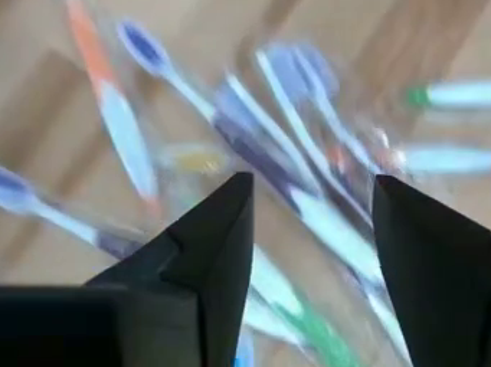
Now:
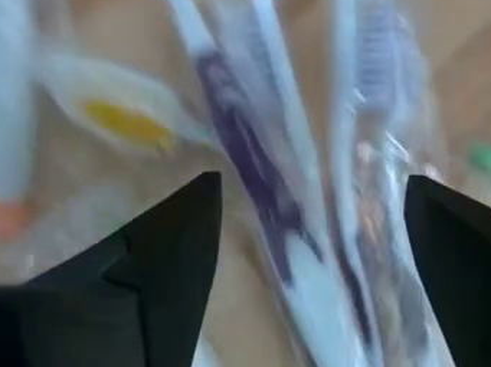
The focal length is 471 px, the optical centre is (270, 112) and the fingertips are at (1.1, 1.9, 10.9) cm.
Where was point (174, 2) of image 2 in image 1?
[195, 103]
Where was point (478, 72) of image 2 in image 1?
[391, 46]
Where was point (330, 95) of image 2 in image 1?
[278, 104]
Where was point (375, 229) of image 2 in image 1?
[342, 163]
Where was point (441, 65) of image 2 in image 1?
[358, 54]
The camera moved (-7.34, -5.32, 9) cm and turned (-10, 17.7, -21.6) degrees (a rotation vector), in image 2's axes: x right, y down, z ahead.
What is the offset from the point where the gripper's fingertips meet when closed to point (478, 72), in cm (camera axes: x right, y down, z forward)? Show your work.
In image 1: (391, 46)
Lens distortion: small
With the camera's turn undone = (391, 46) rotated by (10, -17.7, 21.6) degrees = (278, -13)
Shift in x = 278 - 478 = -200 px
Pixels from centre = 278 - 270 = 8 px
Depth = (focal length * move right - pixels from centre * move ahead) / shift = (471 * (-7.34) - 8 * 9) / (-200) = (-3457.14 - 72) / (-200) = -3529.14 / (-200) = 17.6 cm
Right of the camera = (x - centre x) * depth / focal length = (478 - 270) * 17.6 / 471 = 7.8 cm
Down from the camera = (y - centre y) * depth / focal length = (72 - 112) * 17.6 / 471 = -1.5 cm
From the fingertips = (right, down, depth) - fingertips = (7.8, -1.5, 17.6) - (1.1, 1.9, 10.9) = (6.7, -3.4, 6.7) cm
Between the fingers? no
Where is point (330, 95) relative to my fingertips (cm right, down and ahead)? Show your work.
In image 1: (278, 104)
Lens distortion: small
With the camera's turn undone = (278, 104) rotated by (10, -17.7, 21.6) degrees = (149, -5)
Shift in x = 149 - 330 = -181 px
Pixels from centre = 149 - 270 = -121 px
Depth = (focal length * move right - pixels from centre * move ahead) / shift = (471 * (-7.34) - (-121) * 9) / (-181) = (-3457.14 - (-1089)) / (-181) = -2368.14 / (-181) = 13.1 cm
Right of the camera = (x - centre x) * depth / focal length = (330 - 270) * 13.1 / 471 = 1.7 cm
Down from the camera = (y - centre y) * depth / focal length = (95 - 112) * 13.1 / 471 = -0.5 cm
From the fingertips = (right, down, depth) - fingertips = (1.7, -0.5, 13.1) - (1.1, 1.9, 10.9) = (0.6, -2.4, 2.2) cm
Between the fingers? no
